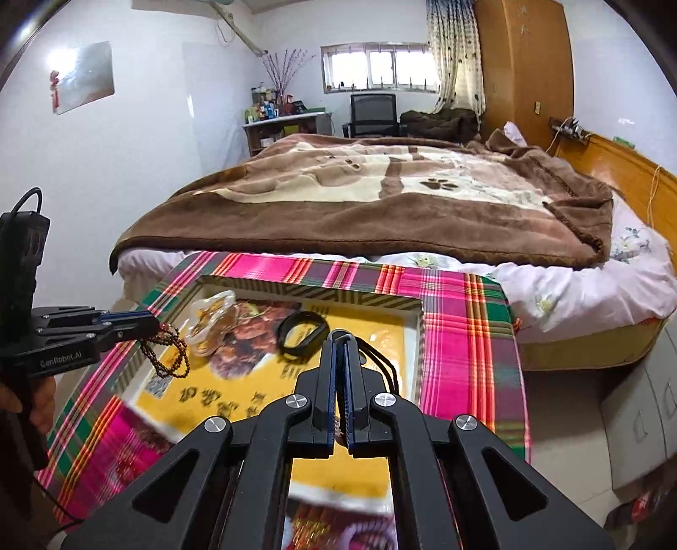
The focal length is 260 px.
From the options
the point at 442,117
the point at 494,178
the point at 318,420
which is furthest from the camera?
the point at 442,117

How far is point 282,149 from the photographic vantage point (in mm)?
1333

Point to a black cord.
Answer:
(383,364)

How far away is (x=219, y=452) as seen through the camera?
0.05m

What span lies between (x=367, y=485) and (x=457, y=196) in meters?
0.81

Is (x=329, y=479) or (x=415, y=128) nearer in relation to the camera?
(x=329, y=479)

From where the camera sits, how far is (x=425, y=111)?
77.22 inches

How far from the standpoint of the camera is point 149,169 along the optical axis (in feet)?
3.94

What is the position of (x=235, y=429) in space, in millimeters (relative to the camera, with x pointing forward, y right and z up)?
(65, -30, -43)

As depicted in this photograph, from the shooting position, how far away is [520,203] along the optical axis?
2.361 feet

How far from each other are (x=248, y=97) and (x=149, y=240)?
2.24m

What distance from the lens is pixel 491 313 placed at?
0.30 meters

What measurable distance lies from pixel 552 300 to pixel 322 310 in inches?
18.19

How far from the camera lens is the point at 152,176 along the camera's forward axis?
1247 mm

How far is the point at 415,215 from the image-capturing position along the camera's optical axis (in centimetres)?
64.8

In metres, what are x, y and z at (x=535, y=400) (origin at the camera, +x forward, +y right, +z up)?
(0.620, 0.673, -0.393)

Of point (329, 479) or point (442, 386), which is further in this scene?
point (442, 386)

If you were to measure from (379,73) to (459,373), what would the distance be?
9.056 ft
